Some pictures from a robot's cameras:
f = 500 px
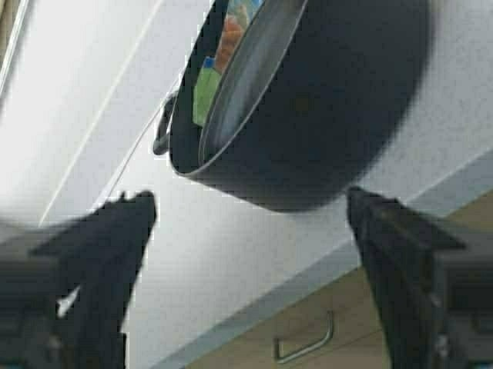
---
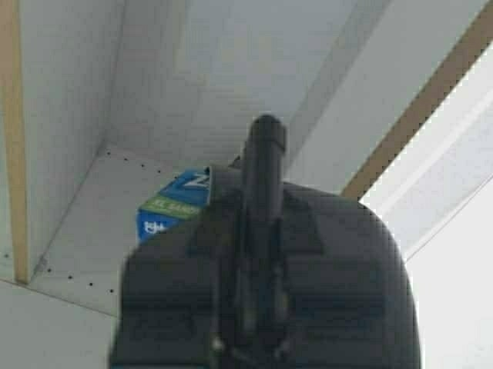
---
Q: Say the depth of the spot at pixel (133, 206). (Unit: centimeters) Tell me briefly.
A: 77.7 centimetres, roughly.
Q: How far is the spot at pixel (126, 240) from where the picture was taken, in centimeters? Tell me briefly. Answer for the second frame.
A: Around 74.2 centimetres.
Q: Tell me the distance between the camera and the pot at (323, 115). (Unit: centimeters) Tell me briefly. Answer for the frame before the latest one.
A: Depth: 27.4 centimetres.
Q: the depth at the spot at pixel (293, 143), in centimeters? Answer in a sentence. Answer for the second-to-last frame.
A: It's 28.5 centimetres away.
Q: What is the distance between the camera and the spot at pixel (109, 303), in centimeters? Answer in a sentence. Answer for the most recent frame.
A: That's 69.2 centimetres.
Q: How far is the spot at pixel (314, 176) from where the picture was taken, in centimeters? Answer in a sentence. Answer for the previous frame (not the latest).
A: That's 30.7 centimetres.
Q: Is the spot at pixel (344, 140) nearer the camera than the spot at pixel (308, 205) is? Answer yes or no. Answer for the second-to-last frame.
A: Yes
